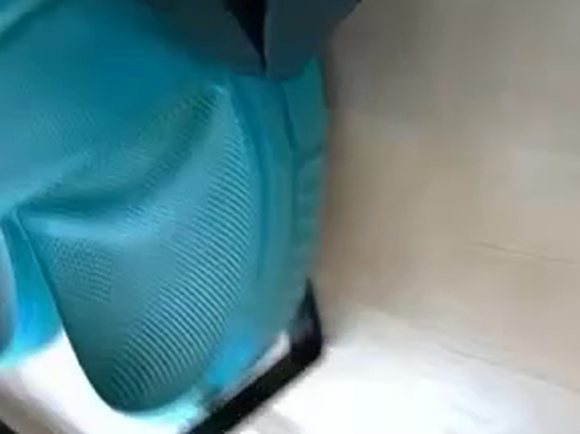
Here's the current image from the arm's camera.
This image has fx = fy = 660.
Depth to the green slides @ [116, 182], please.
About 13.8 cm from the camera.
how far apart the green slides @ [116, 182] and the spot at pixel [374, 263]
Somewhere around 5.8 cm.
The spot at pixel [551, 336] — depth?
Around 12.3 cm.
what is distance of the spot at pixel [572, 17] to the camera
9.9 cm or so.
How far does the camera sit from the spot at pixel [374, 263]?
It's roughly 14.5 cm from the lens.
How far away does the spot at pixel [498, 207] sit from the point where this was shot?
I'd estimate 12.0 cm.
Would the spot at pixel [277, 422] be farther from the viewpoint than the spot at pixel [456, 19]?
yes
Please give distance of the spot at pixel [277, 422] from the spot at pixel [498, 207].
Around 10.2 cm, point to point.
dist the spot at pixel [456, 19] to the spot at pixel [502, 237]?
About 4.1 cm.
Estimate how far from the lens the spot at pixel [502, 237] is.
Maybe 12.2 cm.
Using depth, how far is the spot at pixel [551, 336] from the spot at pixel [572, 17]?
Somewhere around 5.9 cm.
